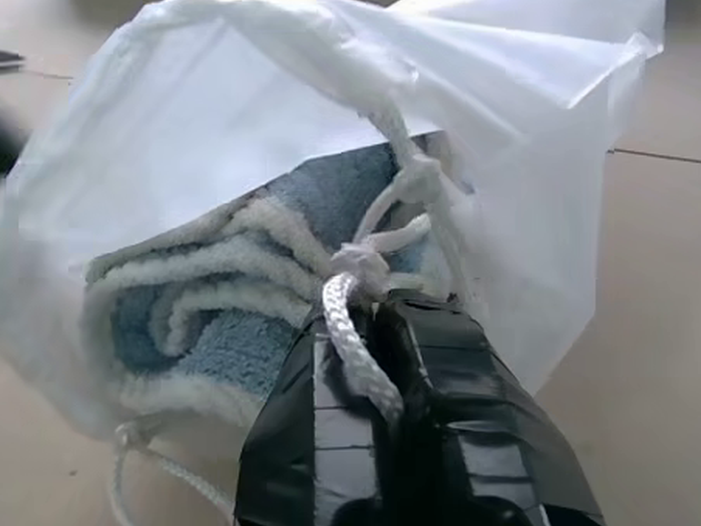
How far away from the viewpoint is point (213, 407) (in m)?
0.105

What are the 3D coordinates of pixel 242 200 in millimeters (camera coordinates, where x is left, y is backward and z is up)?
(19, -109, 11)

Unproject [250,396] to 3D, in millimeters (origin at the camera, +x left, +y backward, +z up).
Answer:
(17, -103, -23)

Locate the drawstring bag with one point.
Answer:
(210,128)

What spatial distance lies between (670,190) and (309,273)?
0.170 meters

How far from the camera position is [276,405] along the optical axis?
0.213 ft

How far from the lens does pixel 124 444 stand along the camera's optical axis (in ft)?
0.388

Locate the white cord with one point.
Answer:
[343, 321]

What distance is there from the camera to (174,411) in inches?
4.33

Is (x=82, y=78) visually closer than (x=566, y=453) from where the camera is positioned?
No

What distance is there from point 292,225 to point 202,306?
0.023 metres

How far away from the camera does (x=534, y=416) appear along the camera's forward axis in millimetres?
65

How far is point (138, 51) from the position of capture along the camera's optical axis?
0.108 meters

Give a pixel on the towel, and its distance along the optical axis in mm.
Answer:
[222, 294], 110 mm

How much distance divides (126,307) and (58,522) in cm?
11.1

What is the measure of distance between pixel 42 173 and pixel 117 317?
3.2cm

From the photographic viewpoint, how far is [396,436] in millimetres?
66

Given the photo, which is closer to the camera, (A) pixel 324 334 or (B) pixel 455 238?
(A) pixel 324 334

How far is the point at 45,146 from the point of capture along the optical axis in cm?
11.5
